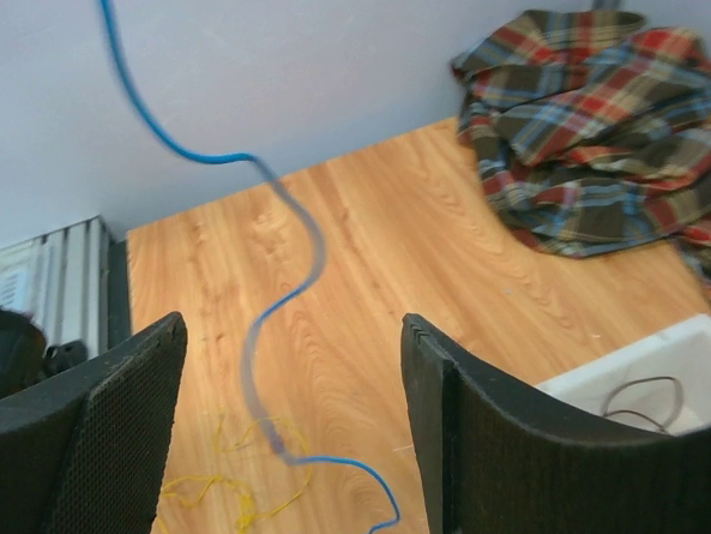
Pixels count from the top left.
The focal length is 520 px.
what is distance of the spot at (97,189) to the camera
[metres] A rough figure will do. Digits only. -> 0.63
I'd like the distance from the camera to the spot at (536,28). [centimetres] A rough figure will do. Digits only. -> 66
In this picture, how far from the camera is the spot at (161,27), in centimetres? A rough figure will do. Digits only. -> 54
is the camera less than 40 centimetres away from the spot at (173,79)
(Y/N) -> N
